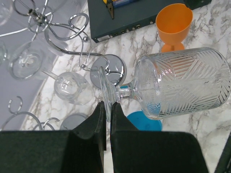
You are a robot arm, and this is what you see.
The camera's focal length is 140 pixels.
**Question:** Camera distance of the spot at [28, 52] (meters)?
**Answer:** 0.225

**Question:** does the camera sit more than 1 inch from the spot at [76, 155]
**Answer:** yes

